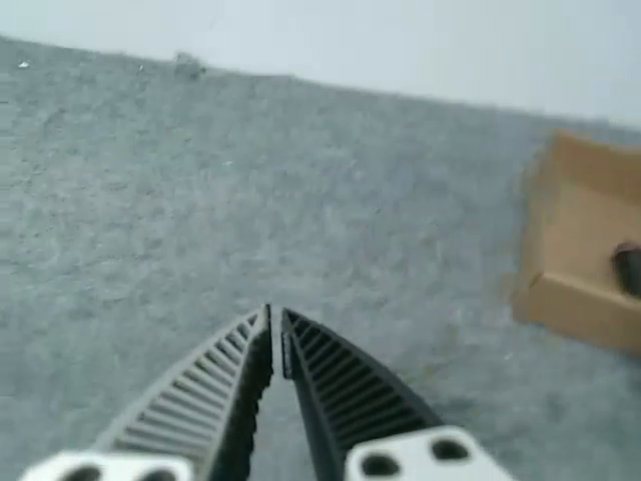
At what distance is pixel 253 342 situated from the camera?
103mm

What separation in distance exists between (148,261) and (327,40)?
26.8 centimetres

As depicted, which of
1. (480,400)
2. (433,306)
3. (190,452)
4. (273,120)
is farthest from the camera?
(273,120)

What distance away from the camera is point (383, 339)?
0.25 m

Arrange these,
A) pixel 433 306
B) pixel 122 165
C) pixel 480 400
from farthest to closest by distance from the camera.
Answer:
1. pixel 122 165
2. pixel 433 306
3. pixel 480 400

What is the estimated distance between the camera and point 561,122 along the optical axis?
1.415 feet

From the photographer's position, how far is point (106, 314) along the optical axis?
24.3cm

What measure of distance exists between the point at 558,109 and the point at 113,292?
1.386 feet

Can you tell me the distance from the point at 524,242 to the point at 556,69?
0.20 m

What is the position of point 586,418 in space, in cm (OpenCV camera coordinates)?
(13.4, 8.9, 22.8)

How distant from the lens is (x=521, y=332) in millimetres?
260

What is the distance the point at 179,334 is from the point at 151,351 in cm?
1.6

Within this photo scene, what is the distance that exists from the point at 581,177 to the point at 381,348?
0.21 metres

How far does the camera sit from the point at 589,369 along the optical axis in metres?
0.25

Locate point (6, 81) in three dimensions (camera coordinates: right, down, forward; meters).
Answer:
(-0.271, -0.139, 0.391)

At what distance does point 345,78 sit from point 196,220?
9.02 inches

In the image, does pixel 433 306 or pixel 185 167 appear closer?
pixel 433 306

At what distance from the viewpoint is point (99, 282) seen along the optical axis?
0.844ft

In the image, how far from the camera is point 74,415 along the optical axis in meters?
0.21

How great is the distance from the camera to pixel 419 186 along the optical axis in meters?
0.34

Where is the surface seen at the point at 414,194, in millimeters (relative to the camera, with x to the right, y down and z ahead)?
(71, -35, 338)

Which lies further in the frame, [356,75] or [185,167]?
[356,75]

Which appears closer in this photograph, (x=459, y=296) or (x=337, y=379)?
(x=337, y=379)
